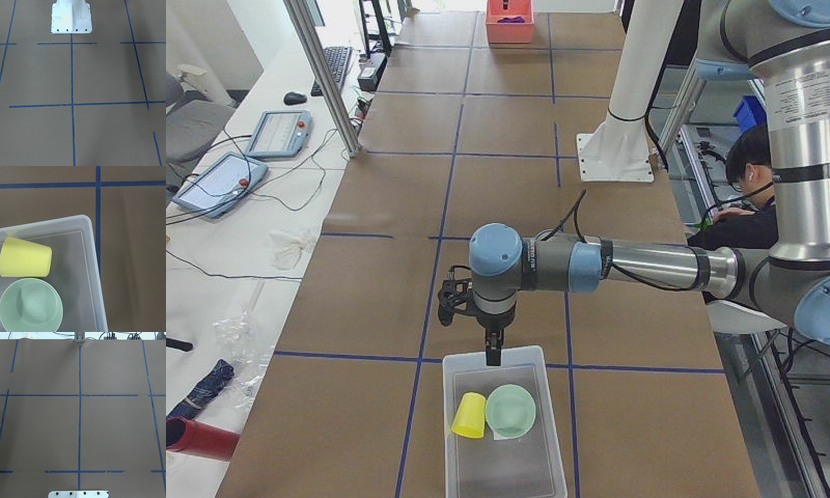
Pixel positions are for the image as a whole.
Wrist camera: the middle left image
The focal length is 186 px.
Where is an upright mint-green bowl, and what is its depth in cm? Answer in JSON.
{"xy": [30, 309], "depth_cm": 38.5}
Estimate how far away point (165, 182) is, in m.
0.369
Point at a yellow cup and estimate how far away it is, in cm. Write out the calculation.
Location: (24, 261)
Opposite edges: (0, 255), (51, 261)
Size in the image = √((51 − 0)² + (261 − 255)²) = 51 px
Physical size ≈ 9.1 cm
Depth = focal length × physical size ÷ size in the image = 186 × 9.1 ÷ 51 = 33.2 cm
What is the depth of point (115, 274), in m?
0.377
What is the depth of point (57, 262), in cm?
38.5
